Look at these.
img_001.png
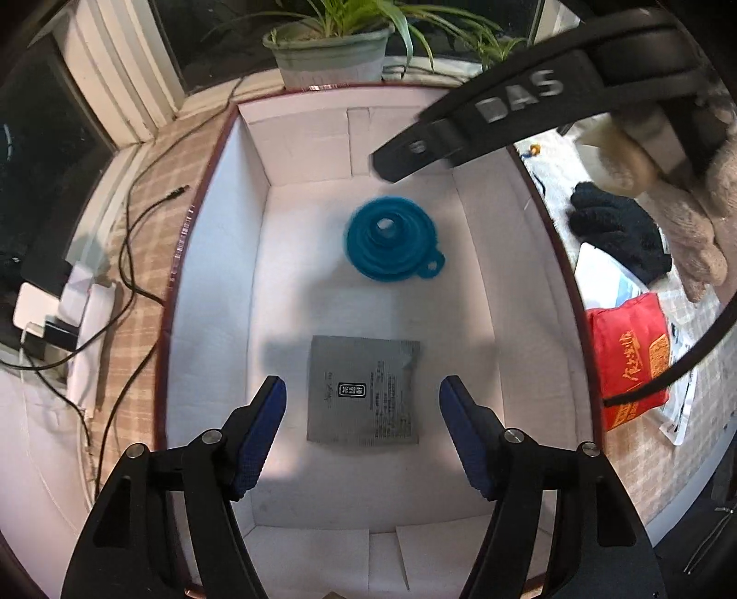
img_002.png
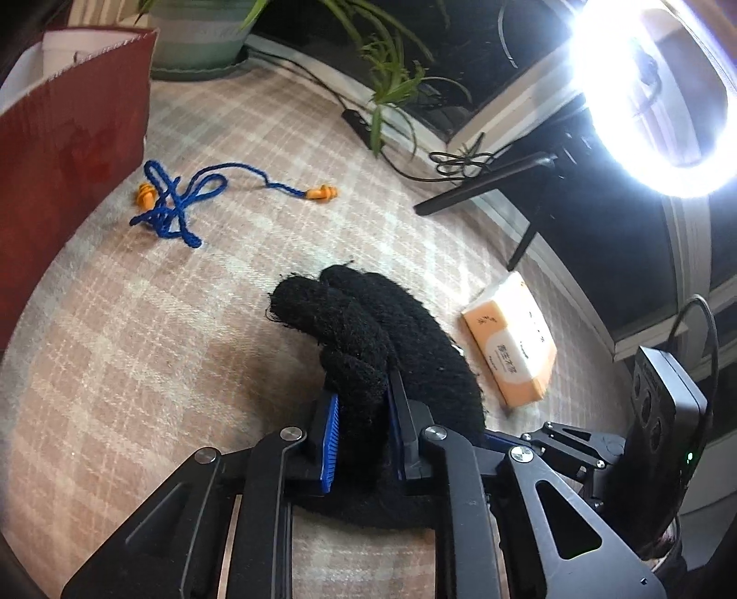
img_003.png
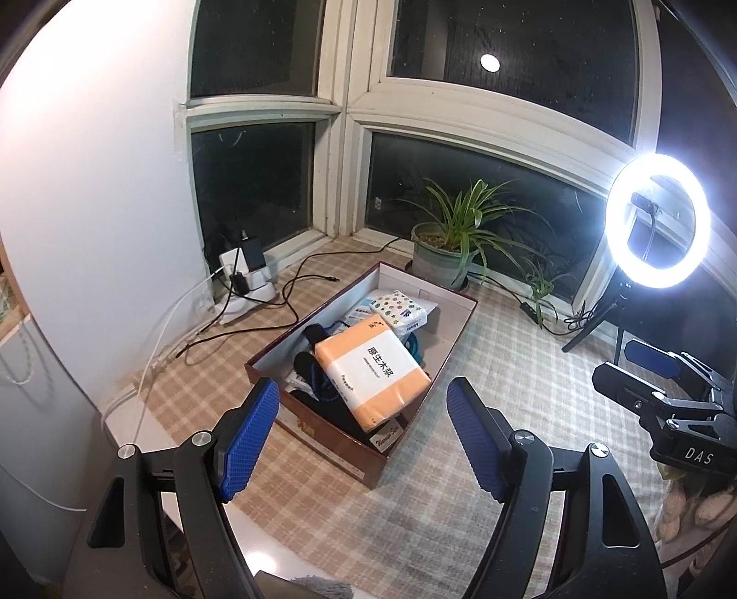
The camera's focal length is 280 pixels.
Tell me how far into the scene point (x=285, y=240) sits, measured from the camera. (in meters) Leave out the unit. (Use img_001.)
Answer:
0.229
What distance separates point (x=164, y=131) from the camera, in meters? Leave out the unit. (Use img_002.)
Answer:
0.155
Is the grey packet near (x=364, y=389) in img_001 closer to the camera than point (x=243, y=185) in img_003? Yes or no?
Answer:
yes
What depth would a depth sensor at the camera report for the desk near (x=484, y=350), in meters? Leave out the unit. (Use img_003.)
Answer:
0.487
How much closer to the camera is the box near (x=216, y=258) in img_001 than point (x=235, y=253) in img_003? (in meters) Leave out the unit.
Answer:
0.350
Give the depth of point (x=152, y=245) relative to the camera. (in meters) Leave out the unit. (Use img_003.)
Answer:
0.324
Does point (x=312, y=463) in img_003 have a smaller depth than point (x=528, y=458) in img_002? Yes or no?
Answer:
no
